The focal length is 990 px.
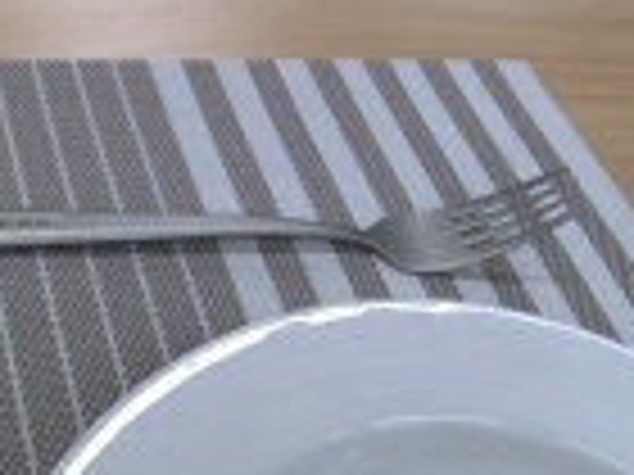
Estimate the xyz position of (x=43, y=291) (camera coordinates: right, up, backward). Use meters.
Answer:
(-0.072, -0.014, -0.254)

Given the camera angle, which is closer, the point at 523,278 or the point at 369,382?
the point at 369,382

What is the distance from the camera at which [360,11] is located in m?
0.39

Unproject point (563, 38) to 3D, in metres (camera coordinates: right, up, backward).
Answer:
(0.100, 0.081, -0.414)

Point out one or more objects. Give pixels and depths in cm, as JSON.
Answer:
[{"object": "fork", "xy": [219, 228], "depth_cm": 27.8}]

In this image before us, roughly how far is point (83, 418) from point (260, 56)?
164mm

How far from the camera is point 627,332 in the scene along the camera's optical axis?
11.87 inches

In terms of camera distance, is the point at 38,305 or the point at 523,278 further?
the point at 523,278

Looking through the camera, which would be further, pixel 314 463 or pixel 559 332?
pixel 559 332

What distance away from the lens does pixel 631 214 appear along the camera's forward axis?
13.51 inches

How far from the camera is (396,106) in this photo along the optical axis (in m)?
0.35

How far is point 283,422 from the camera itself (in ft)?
0.68

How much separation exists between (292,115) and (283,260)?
0.219ft

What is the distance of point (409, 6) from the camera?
15.78 inches

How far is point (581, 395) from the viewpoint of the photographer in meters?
0.23

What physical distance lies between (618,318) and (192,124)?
0.15m

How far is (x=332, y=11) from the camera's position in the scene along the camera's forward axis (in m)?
0.38

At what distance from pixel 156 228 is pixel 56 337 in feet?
0.14
